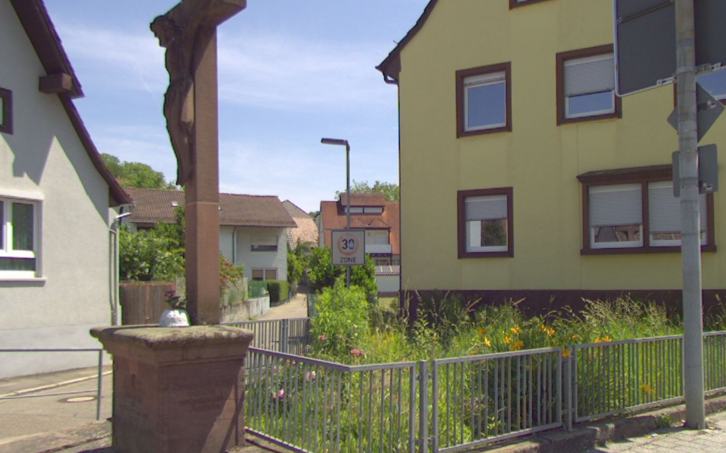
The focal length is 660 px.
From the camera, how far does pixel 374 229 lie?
252 feet

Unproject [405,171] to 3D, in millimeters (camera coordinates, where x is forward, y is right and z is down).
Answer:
(16759, 1091, -1332)

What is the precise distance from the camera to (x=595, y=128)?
14.5 meters

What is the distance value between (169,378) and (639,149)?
10.9 metres

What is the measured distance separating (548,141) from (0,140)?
1188 cm

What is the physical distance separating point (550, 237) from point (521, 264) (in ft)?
2.91

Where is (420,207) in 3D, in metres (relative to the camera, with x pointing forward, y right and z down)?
(16.53, 1.46, -0.45)

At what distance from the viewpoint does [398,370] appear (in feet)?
32.8

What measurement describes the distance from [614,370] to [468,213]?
1006cm

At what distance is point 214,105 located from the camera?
16.2ft

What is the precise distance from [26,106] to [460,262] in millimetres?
10412

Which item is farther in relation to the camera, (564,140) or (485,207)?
(485,207)

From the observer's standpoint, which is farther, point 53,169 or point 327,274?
point 327,274

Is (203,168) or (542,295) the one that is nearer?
(203,168)

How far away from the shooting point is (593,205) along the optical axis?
14.5 metres

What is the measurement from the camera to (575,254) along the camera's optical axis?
14.6 m

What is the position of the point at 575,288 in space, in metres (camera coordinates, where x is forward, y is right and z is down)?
(14.47, 4.71, 1.31)

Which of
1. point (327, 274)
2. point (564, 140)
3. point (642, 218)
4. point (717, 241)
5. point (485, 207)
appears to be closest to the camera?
point (717, 241)

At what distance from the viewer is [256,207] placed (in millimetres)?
59419

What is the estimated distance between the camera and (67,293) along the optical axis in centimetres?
1515

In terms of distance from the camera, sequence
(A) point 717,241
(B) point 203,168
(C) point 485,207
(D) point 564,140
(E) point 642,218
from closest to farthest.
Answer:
(B) point 203,168 < (A) point 717,241 < (E) point 642,218 < (D) point 564,140 < (C) point 485,207

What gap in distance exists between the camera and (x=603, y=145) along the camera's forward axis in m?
14.4

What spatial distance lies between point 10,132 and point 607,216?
12957 millimetres
